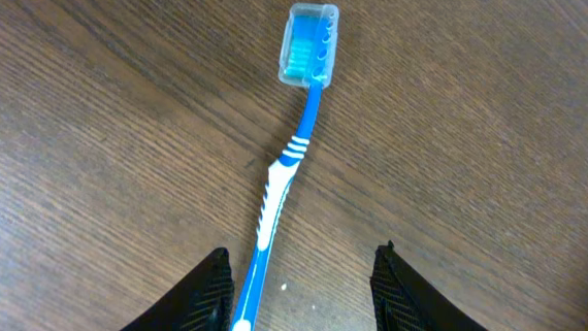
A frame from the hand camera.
- Operator here: in the gripper camera, should I jog up or down to aim at the blue-and-white toothbrush @ (x=309, y=35)? Answer in a sentence.
- Pointing the TCP at the blue-and-white toothbrush @ (x=309, y=35) means moving it in the image up.
- Could you tell me how far to the left or right the blue-and-white toothbrush @ (x=309, y=35) is from the fingers in m? Answer in a sentence.
- Measured sideways from the fingers, the position of the blue-and-white toothbrush @ (x=309, y=35) is 0.003 m to the right.
- Does the TCP fall short of the blue-and-white toothbrush @ (x=309, y=35) after 0.04 m along its heading?
- Yes.
